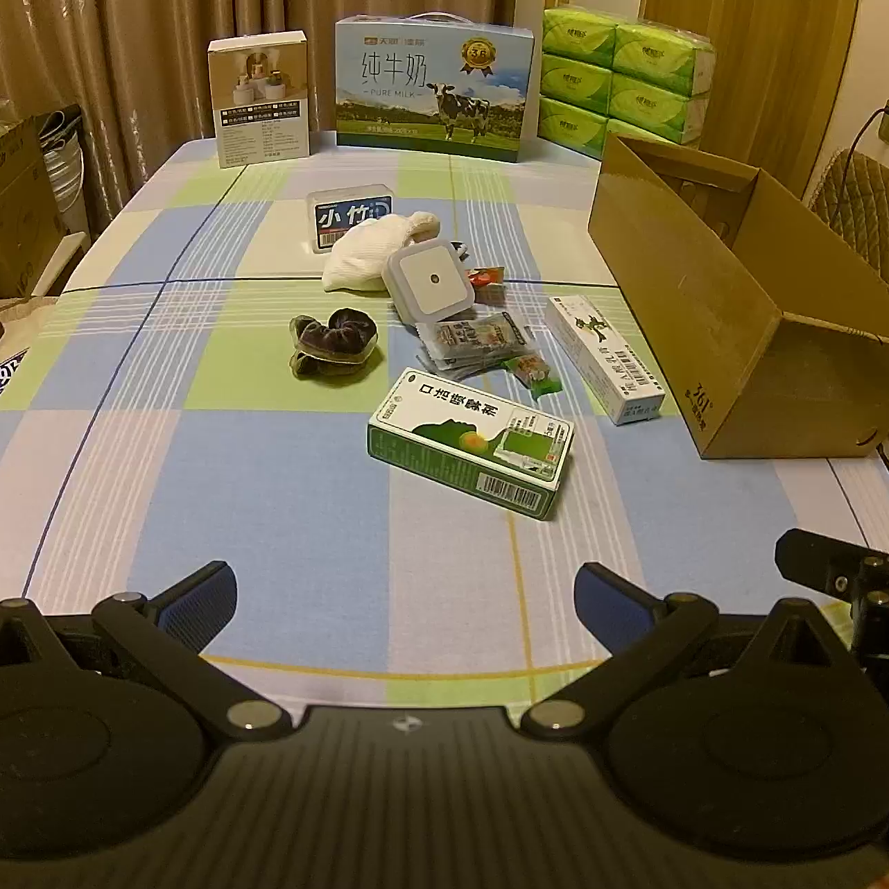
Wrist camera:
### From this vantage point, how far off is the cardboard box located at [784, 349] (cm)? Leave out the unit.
25.1

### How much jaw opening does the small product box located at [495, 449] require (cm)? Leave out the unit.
6.3

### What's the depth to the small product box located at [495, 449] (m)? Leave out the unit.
0.294

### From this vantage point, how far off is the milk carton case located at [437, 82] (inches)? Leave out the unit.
23.5

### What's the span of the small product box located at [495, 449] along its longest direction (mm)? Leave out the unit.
115

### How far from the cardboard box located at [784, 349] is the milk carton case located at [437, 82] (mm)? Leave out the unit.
592

